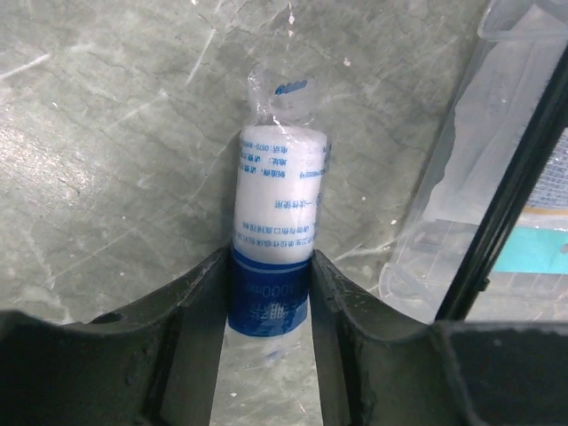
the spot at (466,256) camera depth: 10.0 centimetres
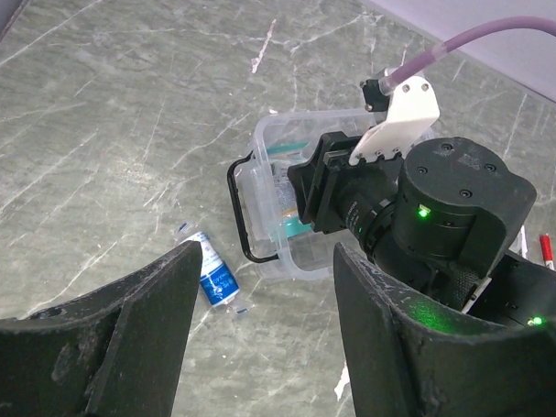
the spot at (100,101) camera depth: 42.6 centimetres
